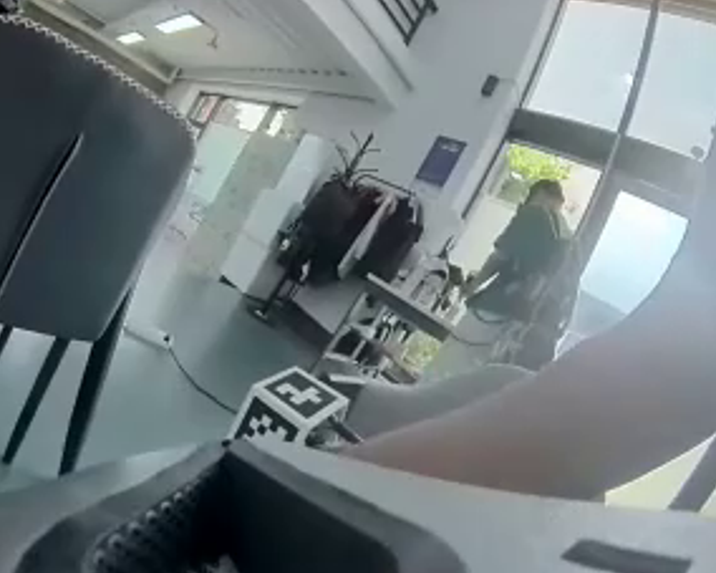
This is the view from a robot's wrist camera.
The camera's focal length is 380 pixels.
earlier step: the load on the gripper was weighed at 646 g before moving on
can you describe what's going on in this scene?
it's a tilted view of a bright indoor space with tall windows, clothes hanging on a rack and a cluttered cart or small table. a person in dark clothes is standing near the windows. there's a dark padded chair on the left and a black and white patterned object in the foreground.
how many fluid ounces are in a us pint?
16 fluid ounces
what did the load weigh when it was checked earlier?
646 g
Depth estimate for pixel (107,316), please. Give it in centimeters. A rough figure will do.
52cm
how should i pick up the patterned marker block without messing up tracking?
grip the edges gently, keep the patterns uncovered
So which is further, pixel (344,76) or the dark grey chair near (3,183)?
Pixel (344,76)
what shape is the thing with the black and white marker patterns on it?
a cube
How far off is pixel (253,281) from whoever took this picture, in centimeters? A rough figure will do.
342cm
